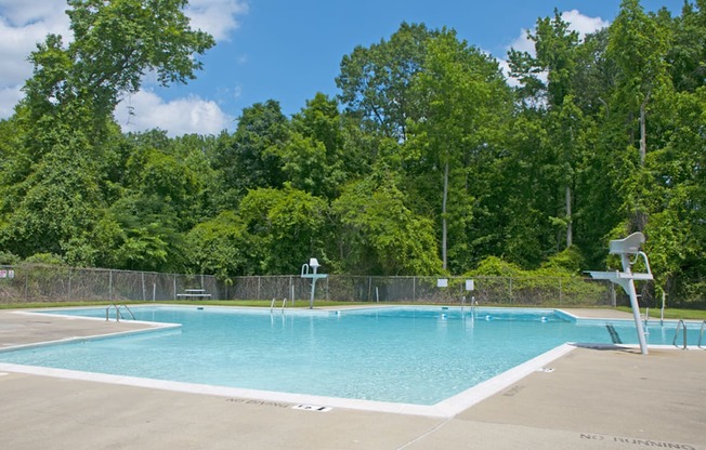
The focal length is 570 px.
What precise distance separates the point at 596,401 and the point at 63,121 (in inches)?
1324

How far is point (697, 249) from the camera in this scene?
93.8ft

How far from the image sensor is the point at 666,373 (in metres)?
8.63

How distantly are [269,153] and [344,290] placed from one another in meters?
12.6

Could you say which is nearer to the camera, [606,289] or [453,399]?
[453,399]

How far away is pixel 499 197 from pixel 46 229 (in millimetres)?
28848

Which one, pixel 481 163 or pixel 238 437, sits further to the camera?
pixel 481 163

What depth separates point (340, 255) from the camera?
36562 millimetres

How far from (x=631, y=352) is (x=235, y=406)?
8311mm

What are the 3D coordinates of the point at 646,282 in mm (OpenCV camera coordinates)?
(15383, 3031, 29875)

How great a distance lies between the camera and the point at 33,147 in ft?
107

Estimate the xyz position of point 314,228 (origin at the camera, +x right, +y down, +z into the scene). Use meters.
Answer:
(-2.39, 0.24, 35.50)

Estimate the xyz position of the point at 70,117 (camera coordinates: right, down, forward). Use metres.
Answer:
(-16.21, -6.19, 32.81)

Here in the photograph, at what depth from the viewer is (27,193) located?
30.6 m

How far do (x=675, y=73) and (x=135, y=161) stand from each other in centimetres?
3522

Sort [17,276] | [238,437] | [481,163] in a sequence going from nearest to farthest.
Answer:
[238,437] < [17,276] < [481,163]

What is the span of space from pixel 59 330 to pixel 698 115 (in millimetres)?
30222

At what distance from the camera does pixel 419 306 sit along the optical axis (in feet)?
99.1

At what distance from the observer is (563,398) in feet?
22.1

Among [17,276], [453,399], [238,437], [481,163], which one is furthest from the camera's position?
[481,163]

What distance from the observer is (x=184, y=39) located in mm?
36406

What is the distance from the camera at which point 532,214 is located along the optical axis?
1537 inches

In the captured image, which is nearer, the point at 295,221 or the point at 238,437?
the point at 238,437
